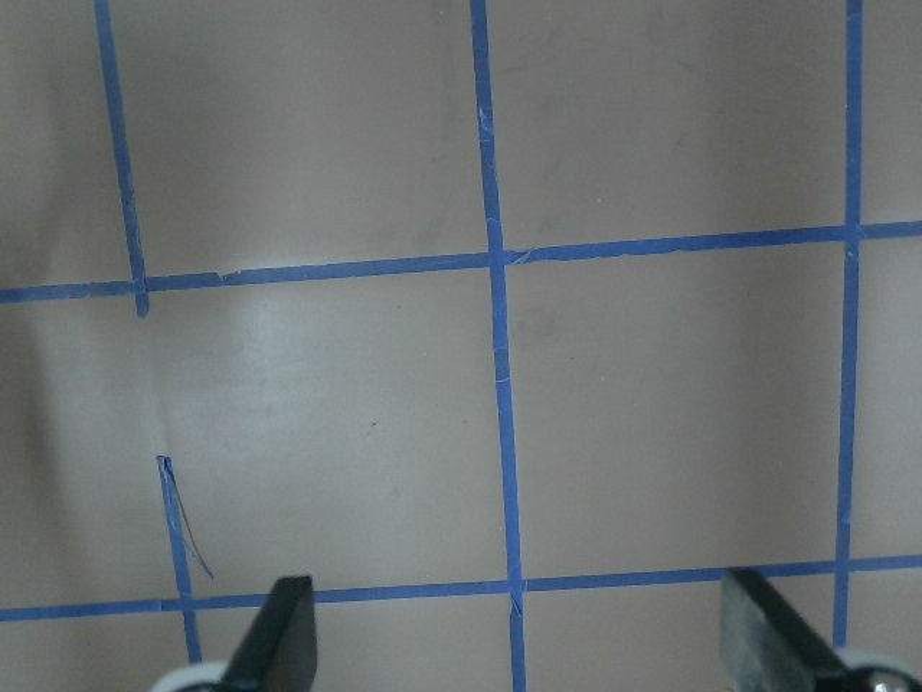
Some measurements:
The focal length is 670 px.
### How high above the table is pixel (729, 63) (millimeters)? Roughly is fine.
0

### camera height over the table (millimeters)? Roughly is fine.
458

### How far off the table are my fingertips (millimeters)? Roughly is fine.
310

